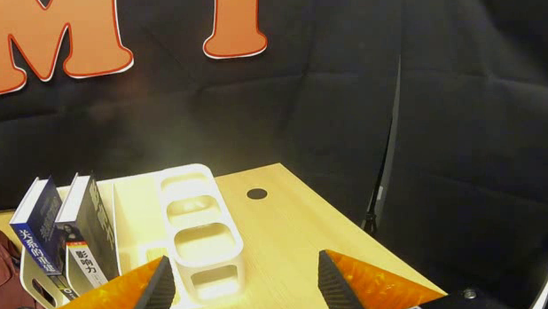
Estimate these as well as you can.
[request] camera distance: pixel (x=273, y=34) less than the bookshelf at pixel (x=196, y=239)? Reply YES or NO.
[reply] NO
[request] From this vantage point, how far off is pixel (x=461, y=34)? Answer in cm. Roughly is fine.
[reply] 58 centimeters, roughly.
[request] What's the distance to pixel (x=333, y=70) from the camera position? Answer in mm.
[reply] 734 millimeters.
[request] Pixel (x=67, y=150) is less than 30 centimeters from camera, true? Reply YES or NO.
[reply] NO
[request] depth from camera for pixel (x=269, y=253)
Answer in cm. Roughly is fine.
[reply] It's about 53 centimeters away.
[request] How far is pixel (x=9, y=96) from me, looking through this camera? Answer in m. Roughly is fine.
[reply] It's about 0.39 meters away.
